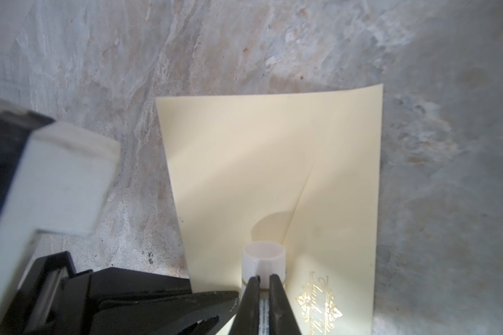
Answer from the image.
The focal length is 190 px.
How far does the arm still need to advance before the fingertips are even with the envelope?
44 mm

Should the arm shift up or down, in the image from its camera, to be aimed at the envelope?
up

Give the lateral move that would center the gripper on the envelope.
9 mm right

